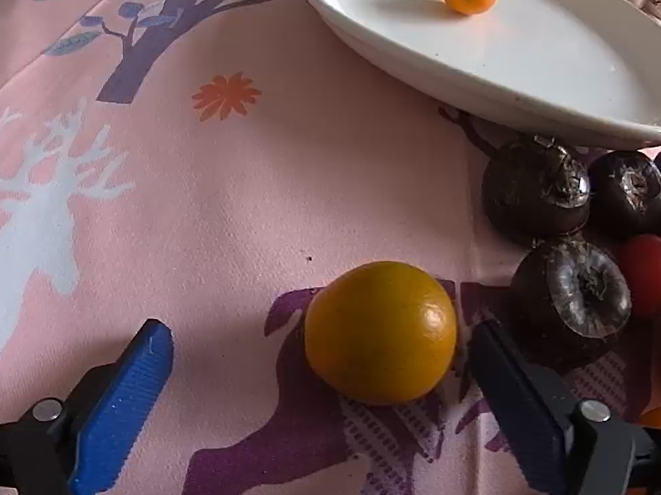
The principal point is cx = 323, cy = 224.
Determine the vector, in centimetres, from the camera's origin to the smooth yellow-orange citrus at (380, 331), with components along x right, y down, z forward. 1.3, 2.5, 8.9
